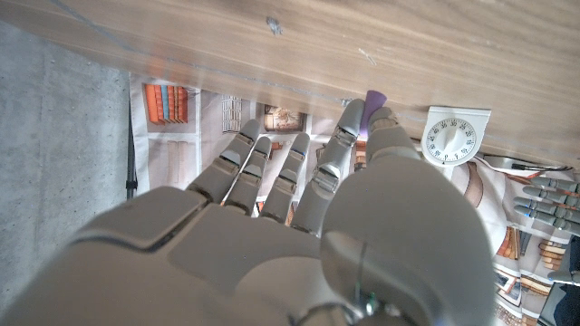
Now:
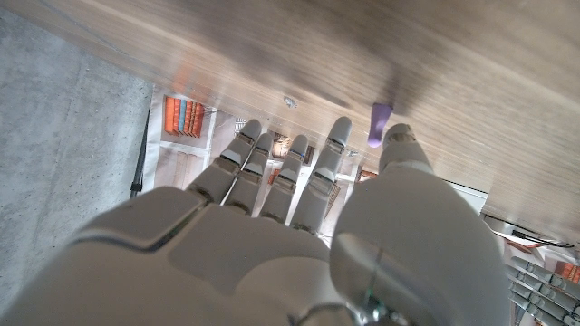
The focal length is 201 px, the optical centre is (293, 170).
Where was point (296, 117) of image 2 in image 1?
[284, 58]
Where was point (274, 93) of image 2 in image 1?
[255, 18]
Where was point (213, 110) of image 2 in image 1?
[197, 92]
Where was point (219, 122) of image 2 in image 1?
[205, 103]
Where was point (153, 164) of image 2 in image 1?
[144, 158]
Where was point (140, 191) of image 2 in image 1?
[137, 189]
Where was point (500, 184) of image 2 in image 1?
[506, 83]
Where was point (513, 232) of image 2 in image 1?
[513, 165]
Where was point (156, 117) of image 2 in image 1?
[138, 108]
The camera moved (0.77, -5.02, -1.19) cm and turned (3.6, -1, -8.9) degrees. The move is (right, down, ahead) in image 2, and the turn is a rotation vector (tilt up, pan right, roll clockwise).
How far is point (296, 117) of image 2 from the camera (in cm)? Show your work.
Same point in image 1: (284, 58)
Lens distortion: small, but non-square pixels can throw off triangulation
Depth ≈ 28.6 cm
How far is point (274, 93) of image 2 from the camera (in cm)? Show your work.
Same point in image 1: (255, 18)
Lens distortion: small, but non-square pixels can throw off triangulation
Depth ≈ 21.2 cm
